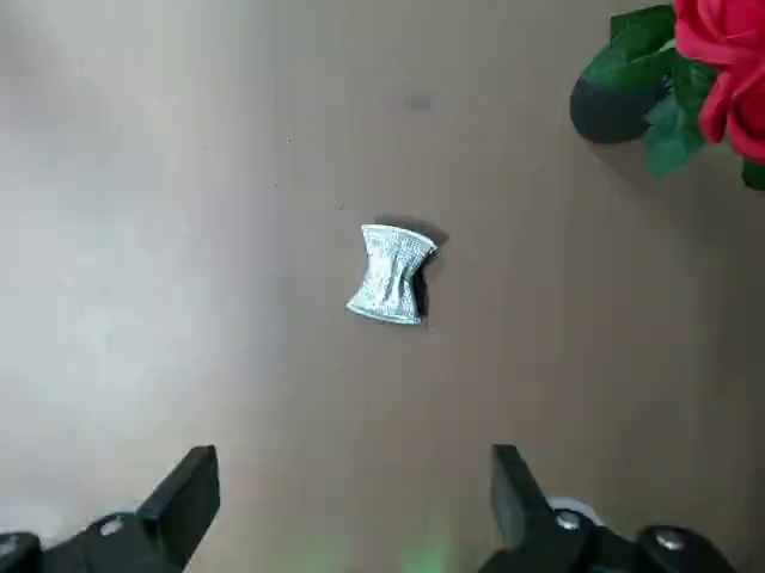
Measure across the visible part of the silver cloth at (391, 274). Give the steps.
Real size ≈ 11.8 cm
Edge pixels: (383, 320), (401, 229)
Size in the image = sqrt((401 - 383)^2 + (320 - 229)^2) = 93 px
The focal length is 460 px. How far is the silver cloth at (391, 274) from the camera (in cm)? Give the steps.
Depth = focal length * real size / size in the image = 460 * 11.8 / 93 = 58.4 cm
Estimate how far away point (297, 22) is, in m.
0.536
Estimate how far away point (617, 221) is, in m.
0.571
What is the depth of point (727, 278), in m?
0.582
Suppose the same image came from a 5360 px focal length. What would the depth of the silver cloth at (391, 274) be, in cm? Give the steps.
Depth = focal length * real size / size in the image = 5360 * 11.8 / 93 = 680.1 cm
